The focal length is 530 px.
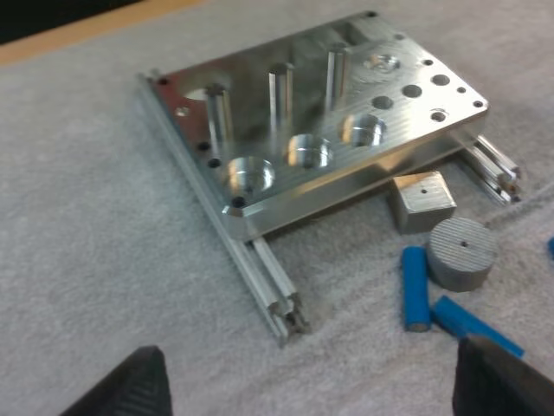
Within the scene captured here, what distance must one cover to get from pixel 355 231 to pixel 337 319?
84 mm

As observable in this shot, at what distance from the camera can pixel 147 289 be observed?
1.334 feet

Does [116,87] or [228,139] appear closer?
[228,139]

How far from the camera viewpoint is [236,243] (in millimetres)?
405

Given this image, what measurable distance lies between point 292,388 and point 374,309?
0.279ft

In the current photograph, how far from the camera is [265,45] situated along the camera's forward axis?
50.9 cm

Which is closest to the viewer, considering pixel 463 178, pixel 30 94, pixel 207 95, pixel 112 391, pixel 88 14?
pixel 112 391

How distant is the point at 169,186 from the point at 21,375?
191mm

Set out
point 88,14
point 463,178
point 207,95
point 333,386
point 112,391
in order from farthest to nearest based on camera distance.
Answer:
point 88,14 → point 463,178 → point 207,95 → point 333,386 → point 112,391

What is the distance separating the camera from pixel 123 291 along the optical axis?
405mm

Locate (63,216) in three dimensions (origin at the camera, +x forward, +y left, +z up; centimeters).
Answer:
(45.4, 19.1, 0.1)

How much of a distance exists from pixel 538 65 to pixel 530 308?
309mm

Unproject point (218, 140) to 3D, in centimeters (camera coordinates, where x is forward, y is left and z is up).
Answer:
(42.7, 5.6, 6.2)

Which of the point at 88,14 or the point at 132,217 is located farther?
the point at 88,14

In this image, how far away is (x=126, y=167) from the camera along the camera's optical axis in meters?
0.489

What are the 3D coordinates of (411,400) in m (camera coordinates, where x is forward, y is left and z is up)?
(0.349, -0.082, -0.120)

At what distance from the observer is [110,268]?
16.49 inches

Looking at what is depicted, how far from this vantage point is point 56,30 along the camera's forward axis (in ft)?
2.105

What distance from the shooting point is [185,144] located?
428mm

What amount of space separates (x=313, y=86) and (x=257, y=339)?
22.7 cm

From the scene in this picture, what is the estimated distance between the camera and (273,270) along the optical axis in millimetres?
388

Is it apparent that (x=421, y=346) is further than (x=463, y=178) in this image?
No

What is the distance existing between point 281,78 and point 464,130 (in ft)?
0.529
